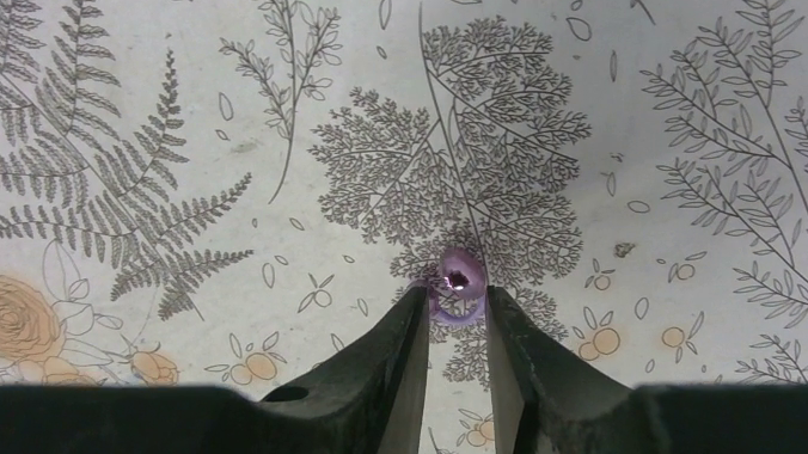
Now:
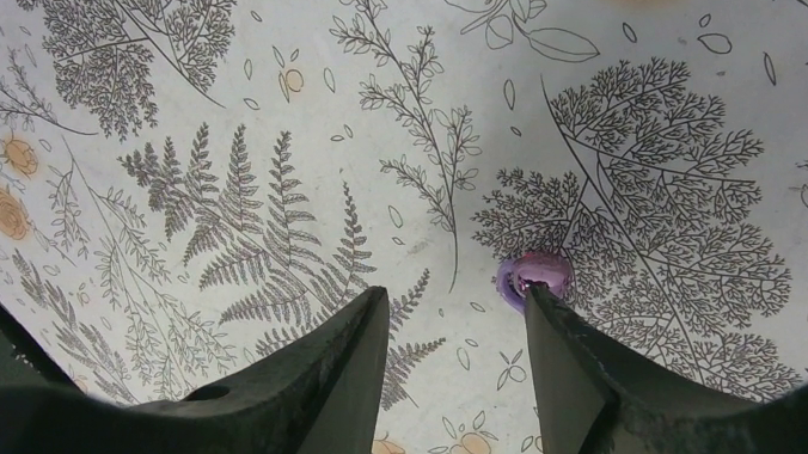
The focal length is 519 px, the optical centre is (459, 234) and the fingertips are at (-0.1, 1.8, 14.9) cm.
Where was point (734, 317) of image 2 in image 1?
[531, 274]
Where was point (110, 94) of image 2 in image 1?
out of view
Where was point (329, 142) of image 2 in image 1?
out of view
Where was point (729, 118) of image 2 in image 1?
[572, 99]
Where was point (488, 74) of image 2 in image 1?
out of view
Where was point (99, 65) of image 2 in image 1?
out of view
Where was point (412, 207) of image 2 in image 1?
[248, 101]
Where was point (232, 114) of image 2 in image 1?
out of view
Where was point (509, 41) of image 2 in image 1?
out of view
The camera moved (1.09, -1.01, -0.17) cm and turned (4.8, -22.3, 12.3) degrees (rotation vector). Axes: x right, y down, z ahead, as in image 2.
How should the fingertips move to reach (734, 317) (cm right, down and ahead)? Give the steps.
Same point in image 1: (531, 274)
Lens distortion: small
Without the rotation = (531, 274) rotated by (-4.8, 22.3, -12.3) degrees = (775, 285)
Parallax in x = 775 − 734 = 41 px
Pixels from centre = 775 − 459 = 316 px
Depth = (focal length × move right − pixels from centre × move ahead) ÷ parallax = (519 × 1.09 − 316 × (-0.17)) ÷ 41 = (565.71 − (-53.72)) ÷ 41 = 619.43 ÷ 41 = 15.1 cm
Right of the camera = (x − centre x) × depth ÷ focal length = (734 − 459) × 15.1 ÷ 519 = 8.0 cm
Down from the camera = (y − centre y) × depth ÷ focal length = (317 − 234) × 15.1 ÷ 519 = 2.4 cm
Offset = (right, down, depth) − fingertips = (8.0, 2.4, 15.1) − (-0.1, 1.8, 14.9) = (8.1, 0.6, 0.2) cm
Would the fingertips close on that exact spot? no
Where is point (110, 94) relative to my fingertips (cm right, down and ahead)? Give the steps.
Same point in image 1: out of view, so can't triangulate
Estimated depth ≈ 20.9 cm
Right of the camera ≈ -14.2 cm
Down from the camera ≈ -5.7 cm
Offset = (right, down, depth) − fingertips = (-14.2, -5.7, 20.9) − (-0.1, 1.8, 14.9) = (-14.1, -7.5, 6.0) cm
Would the fingertips close on that exact spot? no
